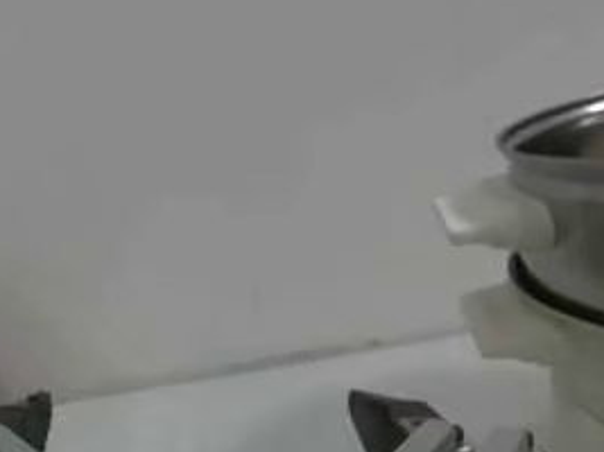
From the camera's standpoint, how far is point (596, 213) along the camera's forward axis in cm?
33.1

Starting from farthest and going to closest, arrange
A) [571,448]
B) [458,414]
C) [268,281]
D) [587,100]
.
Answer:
[268,281], [458,414], [587,100], [571,448]

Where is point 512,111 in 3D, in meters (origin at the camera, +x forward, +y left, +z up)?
(0.706, -0.182, 0.101)

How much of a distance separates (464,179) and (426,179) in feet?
0.112

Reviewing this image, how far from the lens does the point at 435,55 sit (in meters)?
0.691

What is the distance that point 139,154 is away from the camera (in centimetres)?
69.6

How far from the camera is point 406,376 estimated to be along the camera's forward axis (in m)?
0.677

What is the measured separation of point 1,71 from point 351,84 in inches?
12.93

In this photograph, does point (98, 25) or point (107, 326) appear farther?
point (107, 326)

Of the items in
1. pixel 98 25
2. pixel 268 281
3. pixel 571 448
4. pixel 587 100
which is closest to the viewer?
pixel 571 448

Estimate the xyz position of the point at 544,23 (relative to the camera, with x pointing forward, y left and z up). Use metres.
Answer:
(0.689, -0.204, 0.174)

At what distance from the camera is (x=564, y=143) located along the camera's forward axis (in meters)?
0.475

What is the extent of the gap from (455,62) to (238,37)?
193 mm

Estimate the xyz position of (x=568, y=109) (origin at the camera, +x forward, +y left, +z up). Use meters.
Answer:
(0.488, -0.159, 0.071)

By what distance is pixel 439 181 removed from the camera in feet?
2.360

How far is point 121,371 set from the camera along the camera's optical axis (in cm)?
74.6

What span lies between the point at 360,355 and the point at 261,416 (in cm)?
13.4

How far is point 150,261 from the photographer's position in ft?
2.364

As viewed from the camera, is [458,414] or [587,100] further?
[458,414]

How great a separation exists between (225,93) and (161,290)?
0.202 meters

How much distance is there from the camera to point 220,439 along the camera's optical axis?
24.09 inches

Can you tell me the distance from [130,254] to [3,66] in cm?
21.8

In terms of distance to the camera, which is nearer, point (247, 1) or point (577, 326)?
point (577, 326)
